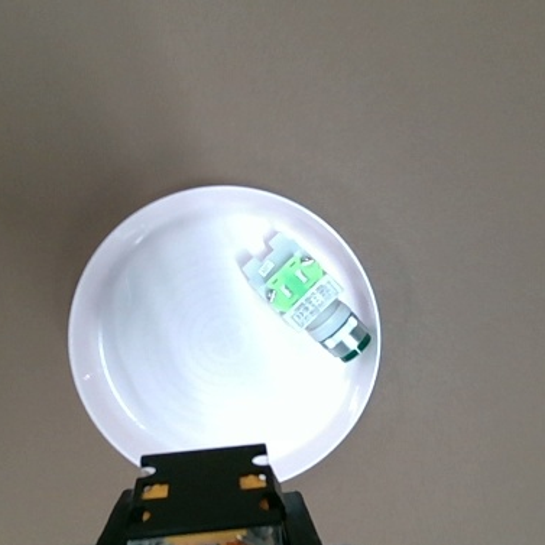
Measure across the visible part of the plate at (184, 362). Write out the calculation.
True span ≈ 18.2 cm
Edges: (71, 312), (379, 345)
Apparent span = √((379 - 71)² + (345 - 312)²) = 310 px
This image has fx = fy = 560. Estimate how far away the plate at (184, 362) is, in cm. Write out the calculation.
Distance from the camera = focal length · true span / apparent span = 560 · 18.2 / 310 = 32.9 cm
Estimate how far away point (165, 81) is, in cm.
32.3
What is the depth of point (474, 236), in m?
0.34
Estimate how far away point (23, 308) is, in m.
0.34
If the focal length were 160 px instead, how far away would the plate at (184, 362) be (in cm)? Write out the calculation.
Distance from the camera = focal length · true span / apparent span = 160 · 18.2 / 310 = 9.4 cm
